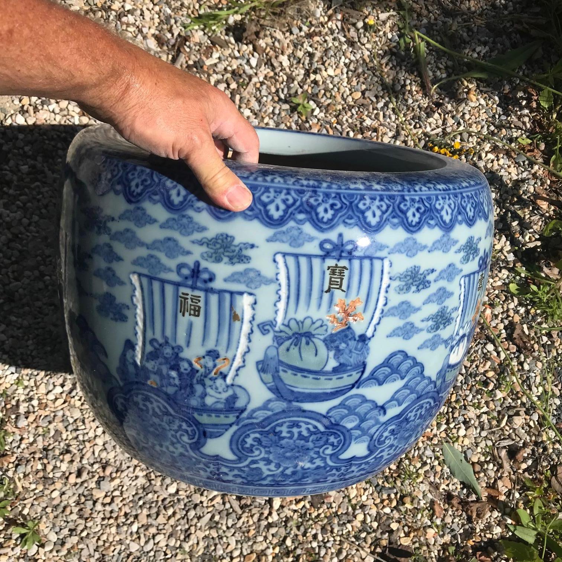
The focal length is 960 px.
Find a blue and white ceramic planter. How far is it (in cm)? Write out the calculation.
Position in the image: (273, 305)
Edges: (67, 319), (485, 288)
Size in pixels = sqrt((485 - 67)**2 + (319 - 288)**2) = 419 px
Actual size ~ 31.0 cm
Depth = focal length * actual size / size in pixels = 960 * 31.0 / 419 = 71.0 cm
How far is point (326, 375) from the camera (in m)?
0.701
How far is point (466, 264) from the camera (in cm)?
73.9
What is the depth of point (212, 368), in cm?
69.9
